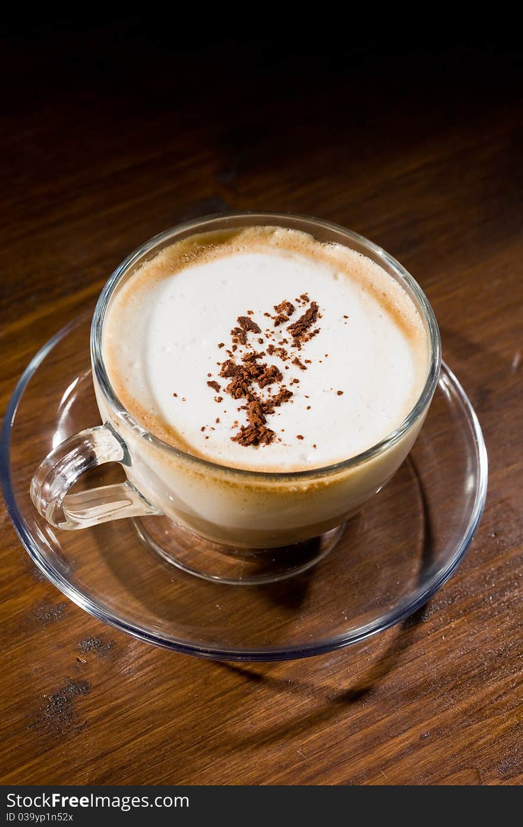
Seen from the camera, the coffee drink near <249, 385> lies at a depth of 15.2 inches.
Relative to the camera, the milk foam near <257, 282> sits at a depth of 16.4 inches.
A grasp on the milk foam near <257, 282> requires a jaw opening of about 3.6 inches.
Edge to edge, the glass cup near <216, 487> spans 3.7 inches.
